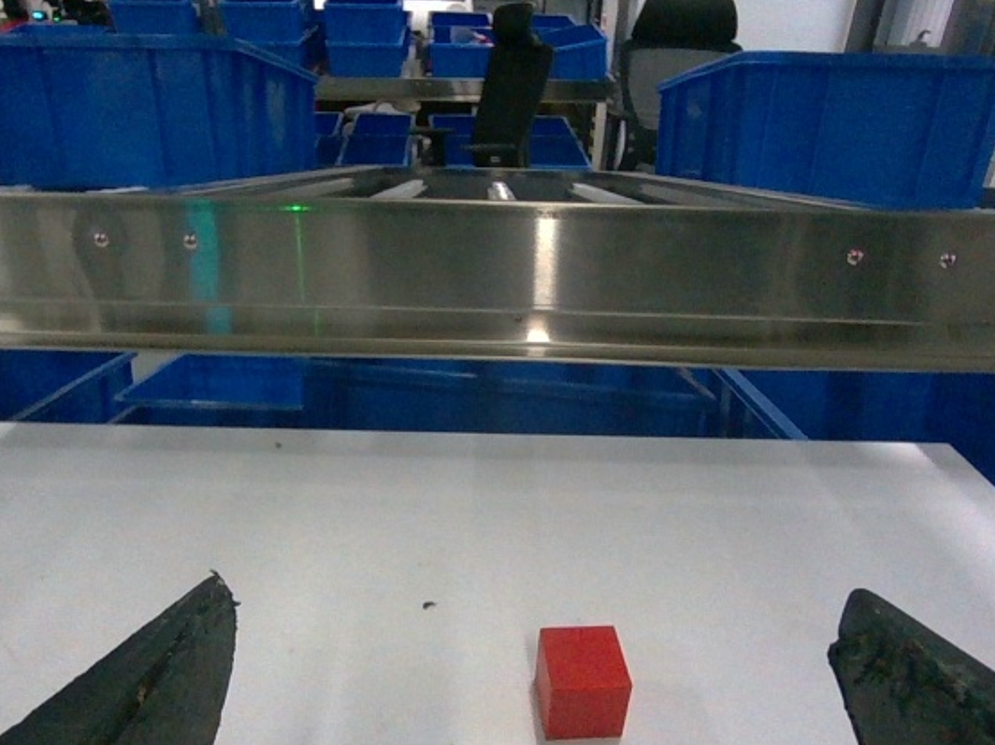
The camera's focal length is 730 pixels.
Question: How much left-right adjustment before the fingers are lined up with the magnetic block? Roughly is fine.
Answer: right: 0.03 metres

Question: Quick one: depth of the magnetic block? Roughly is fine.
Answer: 0.31 metres

